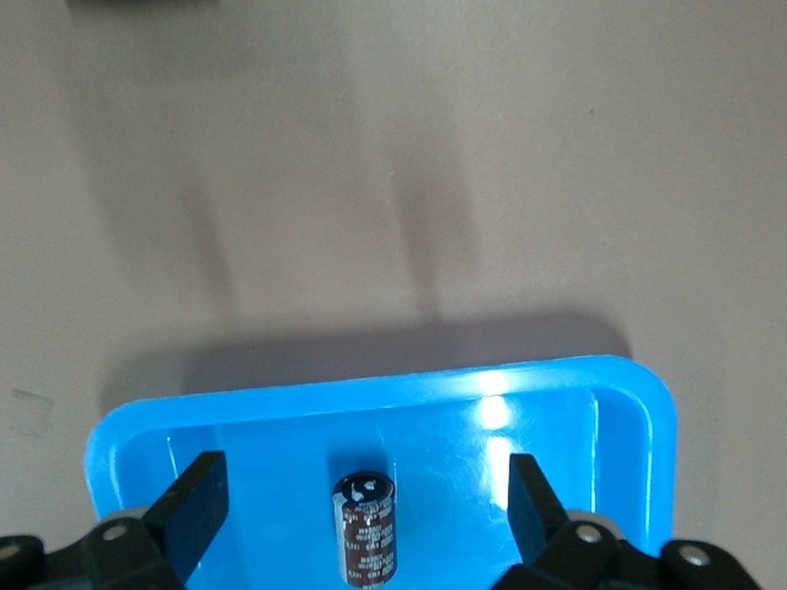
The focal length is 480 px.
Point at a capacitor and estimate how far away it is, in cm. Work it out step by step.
Pixel: (369, 523)
Endpoints: (336, 530), (395, 528)
Size in the image = √((395 - 336)² + (530 - 528)²) = 59 px
Real size ≈ 2.8 cm
Depth = focal length × real size / size in the image = 480 × 2.8 / 59 = 22.8 cm
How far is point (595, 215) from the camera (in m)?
0.22
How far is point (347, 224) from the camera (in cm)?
21.6
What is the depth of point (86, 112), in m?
0.20
